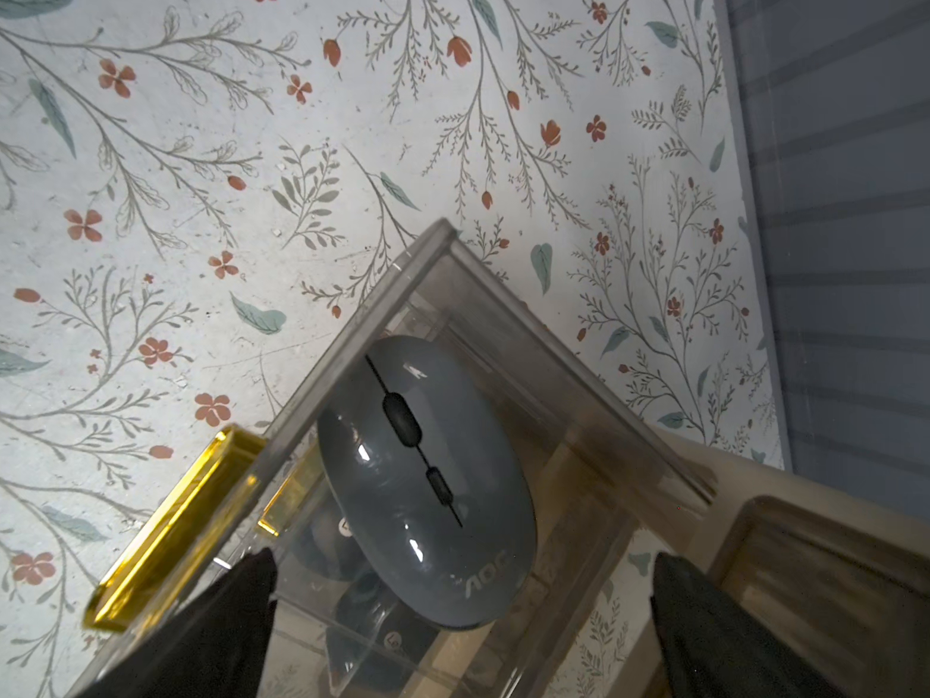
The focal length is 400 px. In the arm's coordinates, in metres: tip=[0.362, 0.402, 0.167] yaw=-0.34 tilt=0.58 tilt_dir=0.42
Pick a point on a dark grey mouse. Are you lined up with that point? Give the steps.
Dark grey mouse: pixel (420, 459)
Spot straight below the gripper: (404, 486)
Gap right in the picture ≈ 0.006 m
Gap up in the picture ≈ 0.009 m
Picture right, in the arm's axes = (cos(yaw), sin(yaw)) = (cos(-0.34), sin(-0.34)) = (0.943, -0.333)
Picture up, in the arm's axes = (-sin(yaw), cos(yaw)) = (0.333, 0.943)
Move = gap right · picture right + gap up · picture up = 0.006 · (0.943, -0.333) + 0.009 · (0.333, 0.943) = (0.009, 0.006) m
New position = tip + move = (0.362, 0.402) + (0.009, 0.006) = (0.371, 0.408) m
Length of the move = √(0.009² + 0.006²) = 0.011 m
Lined up (within 0.02 m)? 0.011 < 0.02, so yes
